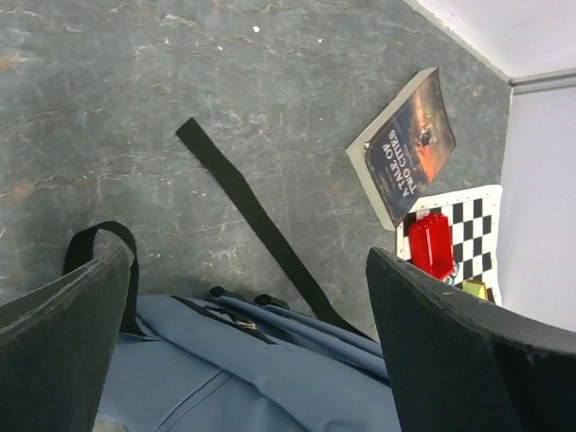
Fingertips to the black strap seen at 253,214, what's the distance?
Approx. 12.5 in.

